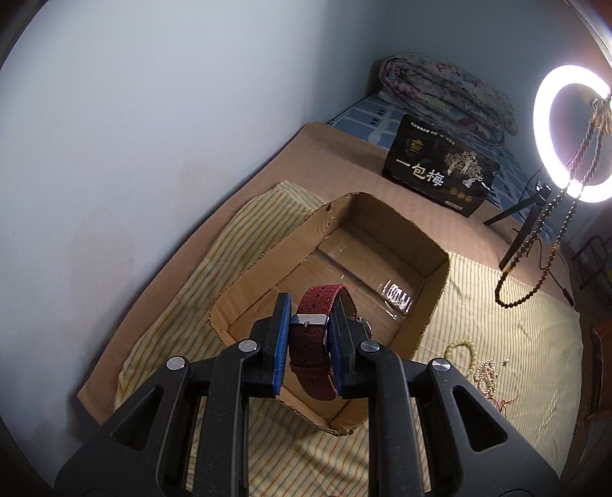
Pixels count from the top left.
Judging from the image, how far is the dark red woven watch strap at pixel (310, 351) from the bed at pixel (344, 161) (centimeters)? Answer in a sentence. distance from the dark red woven watch strap at pixel (310, 351) to the bed at pixel (344, 161) is roughly 46.0 cm
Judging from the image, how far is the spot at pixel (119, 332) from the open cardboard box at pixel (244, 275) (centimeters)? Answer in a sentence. distance from the spot at pixel (119, 332) to the open cardboard box at pixel (244, 275) is roughly 19.3 cm
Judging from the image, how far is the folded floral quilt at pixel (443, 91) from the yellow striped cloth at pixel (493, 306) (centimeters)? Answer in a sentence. distance from the folded floral quilt at pixel (443, 91) to the yellow striped cloth at pixel (493, 306) is roughly 97.0 cm
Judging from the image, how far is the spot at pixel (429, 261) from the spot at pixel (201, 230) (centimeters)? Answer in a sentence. distance from the spot at pixel (429, 261) to the spot at pixel (201, 230) is roughly 32.7 cm
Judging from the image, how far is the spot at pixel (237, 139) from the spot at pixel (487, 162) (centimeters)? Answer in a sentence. distance from the spot at pixel (237, 139) to the spot at pixel (487, 162) is roughly 47.4 cm
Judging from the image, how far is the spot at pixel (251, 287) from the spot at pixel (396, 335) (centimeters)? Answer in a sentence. distance from the spot at pixel (251, 287) to the spot at pixel (396, 335) is roughly 18.0 cm
